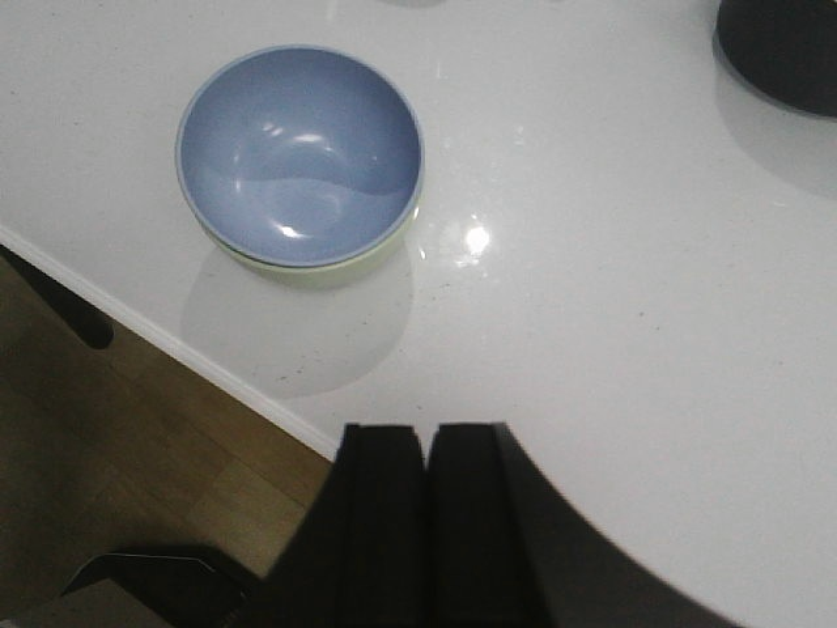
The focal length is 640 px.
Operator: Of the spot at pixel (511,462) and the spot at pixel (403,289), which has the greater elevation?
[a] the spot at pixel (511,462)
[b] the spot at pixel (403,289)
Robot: [a] the spot at pixel (511,462)
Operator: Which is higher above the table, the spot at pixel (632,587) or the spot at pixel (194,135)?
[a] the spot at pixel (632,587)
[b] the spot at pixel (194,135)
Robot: [a] the spot at pixel (632,587)
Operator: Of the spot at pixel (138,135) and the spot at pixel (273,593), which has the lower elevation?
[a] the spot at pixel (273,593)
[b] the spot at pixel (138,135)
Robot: [b] the spot at pixel (138,135)
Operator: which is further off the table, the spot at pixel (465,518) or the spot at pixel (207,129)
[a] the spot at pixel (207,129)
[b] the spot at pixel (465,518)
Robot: [b] the spot at pixel (465,518)
